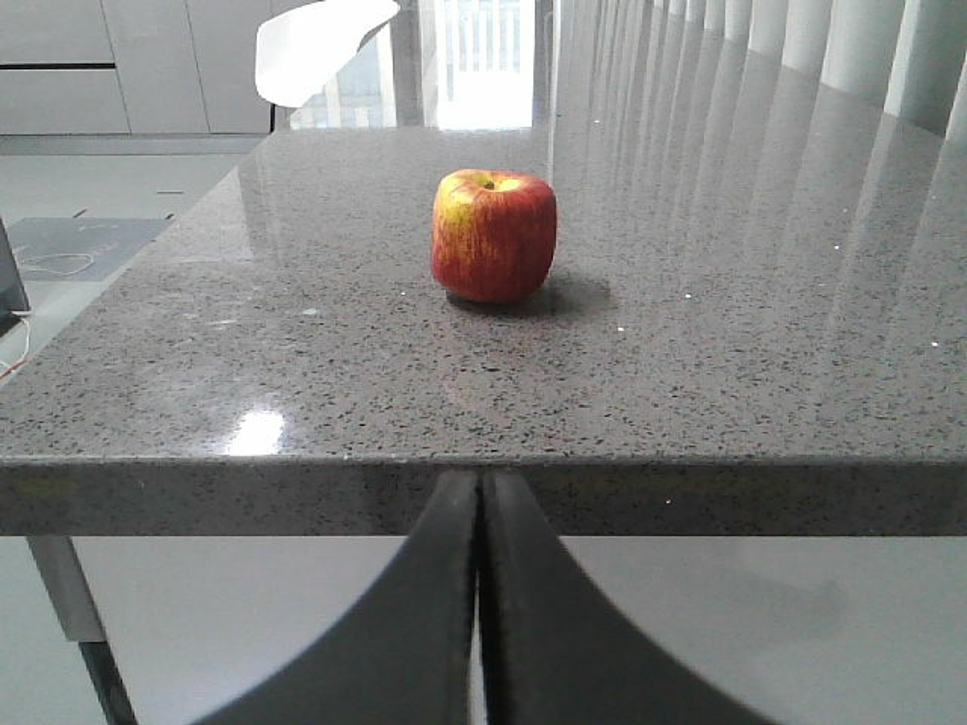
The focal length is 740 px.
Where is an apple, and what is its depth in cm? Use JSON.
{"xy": [494, 218], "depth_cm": 36.8}
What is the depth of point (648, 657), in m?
0.068
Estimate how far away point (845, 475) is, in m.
0.287
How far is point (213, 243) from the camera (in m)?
0.496
